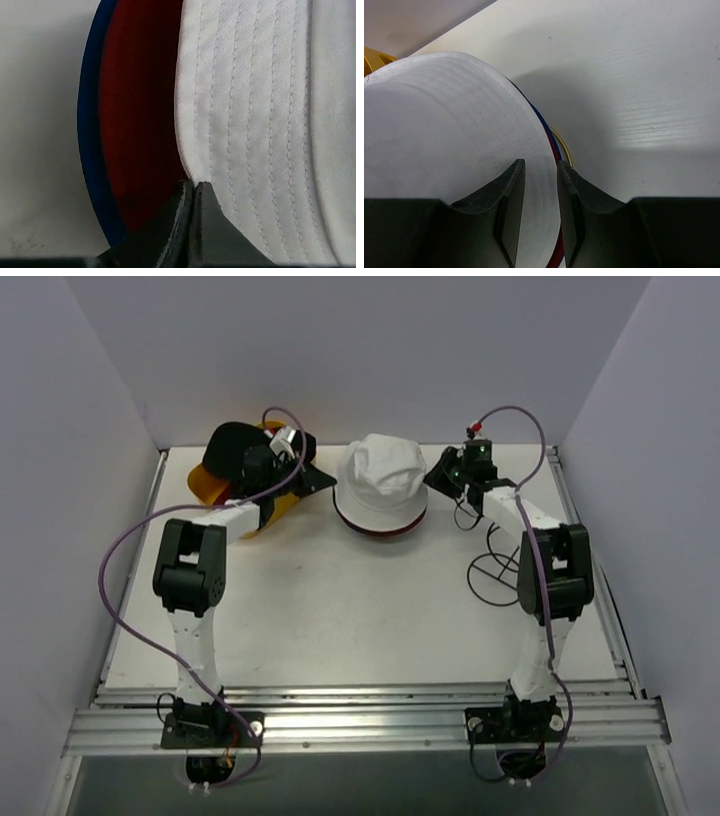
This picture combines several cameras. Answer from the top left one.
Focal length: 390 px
Of the two, pixel column 141, row 241 and the maroon hat at column 143, row 78, which is closest to the camera?

Pixel column 141, row 241

Of the two, pixel column 202, row 115 and pixel column 40, row 83, which is closest to the camera?

Pixel column 202, row 115

How far into the scene is pixel column 126, row 233, counting from the camera (cm)? A rough figure will do.

~16 cm

